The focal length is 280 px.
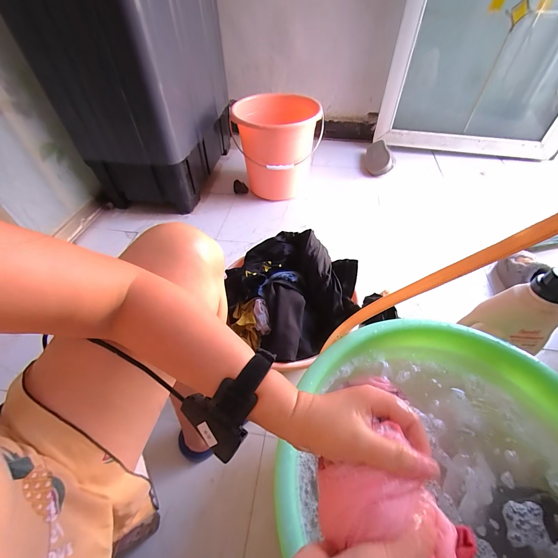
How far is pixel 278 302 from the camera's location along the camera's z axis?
620 millimetres

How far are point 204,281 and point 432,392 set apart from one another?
425 millimetres

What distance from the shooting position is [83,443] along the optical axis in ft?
0.978

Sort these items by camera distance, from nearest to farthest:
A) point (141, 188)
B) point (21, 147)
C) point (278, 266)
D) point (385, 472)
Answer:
point (385, 472), point (278, 266), point (21, 147), point (141, 188)

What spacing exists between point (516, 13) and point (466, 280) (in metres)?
0.884

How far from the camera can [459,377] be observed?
50.4 cm

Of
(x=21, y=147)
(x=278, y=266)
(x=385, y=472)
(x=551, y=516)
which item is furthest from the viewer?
(x=21, y=147)

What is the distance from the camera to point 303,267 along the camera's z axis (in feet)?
2.211

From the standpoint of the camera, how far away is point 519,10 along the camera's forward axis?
90.9 centimetres

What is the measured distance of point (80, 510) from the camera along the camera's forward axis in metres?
0.263

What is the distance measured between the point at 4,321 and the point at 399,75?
134.9cm

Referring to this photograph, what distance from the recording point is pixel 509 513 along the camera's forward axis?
38.2cm

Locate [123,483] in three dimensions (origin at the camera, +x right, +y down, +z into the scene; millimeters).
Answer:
(-178, 233, 323)

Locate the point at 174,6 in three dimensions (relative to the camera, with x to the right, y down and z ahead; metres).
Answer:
(-0.466, -1.211, 1.260)

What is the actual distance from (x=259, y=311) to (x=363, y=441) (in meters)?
0.426

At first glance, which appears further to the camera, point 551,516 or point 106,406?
point 551,516

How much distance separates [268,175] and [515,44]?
1.356 meters

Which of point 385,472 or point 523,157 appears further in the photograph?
point 523,157

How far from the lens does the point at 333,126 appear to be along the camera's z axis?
1.483m

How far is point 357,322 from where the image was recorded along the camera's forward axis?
49.6 cm

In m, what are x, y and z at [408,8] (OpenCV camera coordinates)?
(0.418, -0.874, 0.916)

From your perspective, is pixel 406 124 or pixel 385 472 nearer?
pixel 385 472

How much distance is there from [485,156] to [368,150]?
1.692ft
